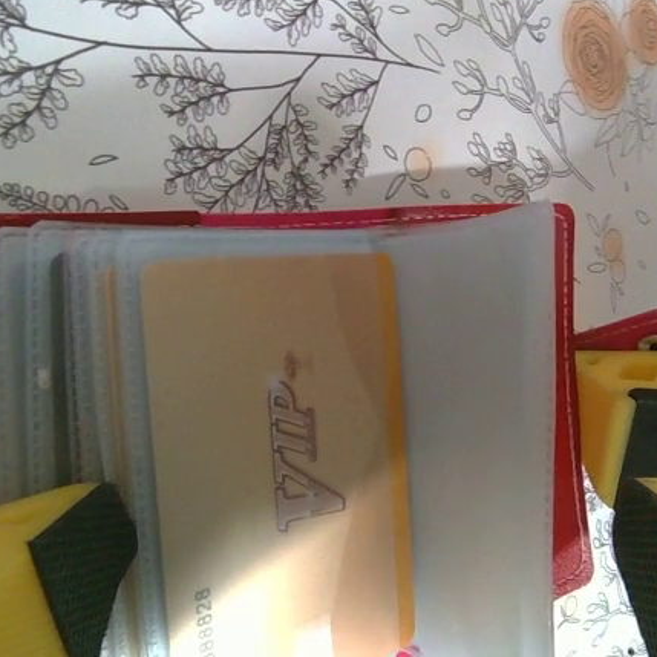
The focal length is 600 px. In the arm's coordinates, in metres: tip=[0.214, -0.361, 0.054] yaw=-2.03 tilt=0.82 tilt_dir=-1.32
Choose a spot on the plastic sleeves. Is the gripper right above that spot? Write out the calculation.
Plastic sleeves: at (475, 428)
Spot straight below the gripper: (320, 490)
Gap right in the picture ≈ 0.023 m
Gap up in the picture ≈ 0.010 m
Picture right, in the arm's axes = (cos(yaw), sin(yaw)) = (cos(-2.03), sin(-2.03)) = (-0.443, -0.896)
Picture up, in the arm's axes = (-sin(yaw), cos(yaw)) = (0.896, -0.443)
Move = gap right · picture right + gap up · picture up = 0.023 · (-0.443, -0.896) + 0.010 · (0.896, -0.443) = (-0.001, -0.025) m
New position = tip + move = (0.214, -0.361) + (-0.001, -0.025) = (0.213, -0.386) m
Length of the move = √((-0.001)² + (-0.025)²) = 0.025 m
Lined up (within 0.02 m)? 0.025 ≥ 0.02, so no
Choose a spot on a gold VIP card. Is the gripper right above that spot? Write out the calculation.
Gold VIP card: at (276, 443)
Spot straight below the gripper: (320, 490)
Gap right in the picture ≈ -0.009 m
Gap up in the picture ≈ 0.009 m
Picture right, in the arm's axes = (cos(yaw), sin(yaw)) = (cos(-2.03), sin(-2.03)) = (-0.443, -0.896)
Picture up, in the arm's axes = (-sin(yaw), cos(yaw)) = (0.896, -0.443)
Move = gap right · picture right + gap up · picture up = -0.009 · (-0.443, -0.896) + 0.009 · (0.896, -0.443) = (0.012, 0.004) m
New position = tip + move = (0.214, -0.361) + (0.012, 0.004) = (0.226, -0.357) m
Length of the move = √(0.012² + 0.004²) = 0.013 m
Lined up (within 0.02 m)? 0.013 < 0.02, so yes
